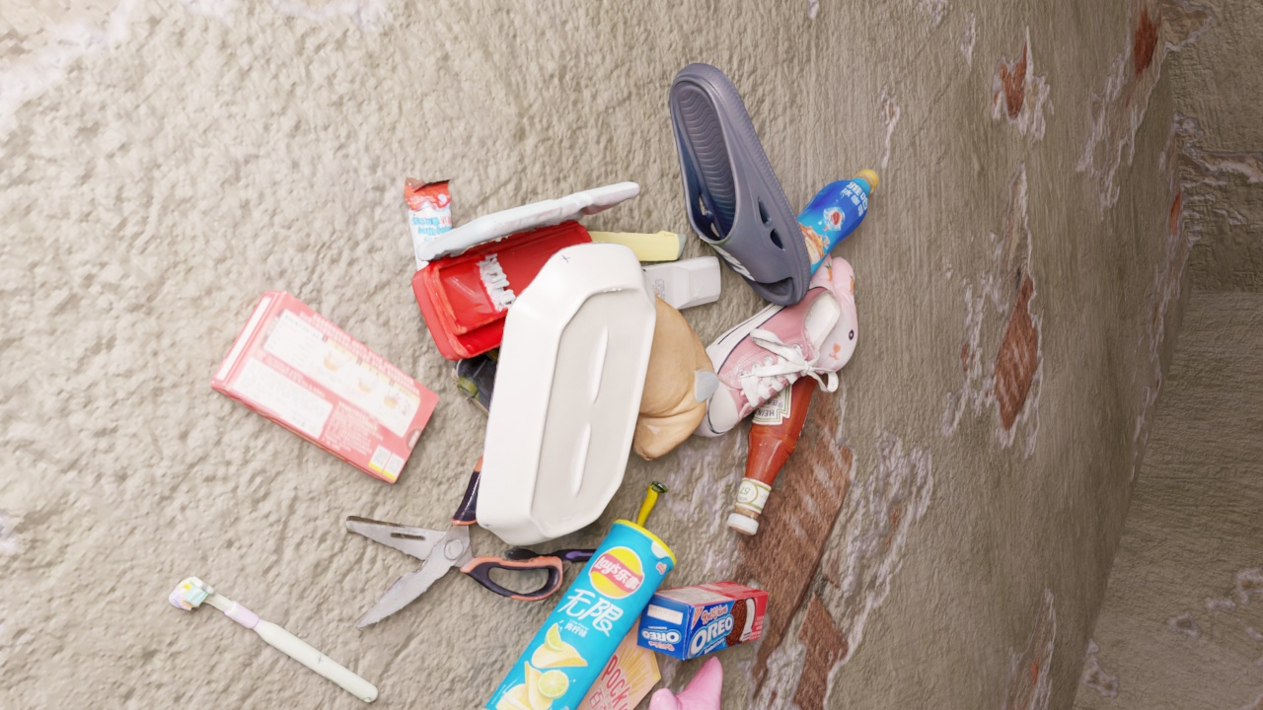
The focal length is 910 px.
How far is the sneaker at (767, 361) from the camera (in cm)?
98.9
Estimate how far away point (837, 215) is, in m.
1.06
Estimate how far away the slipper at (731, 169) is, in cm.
90.7
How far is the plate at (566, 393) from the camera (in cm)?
72.4
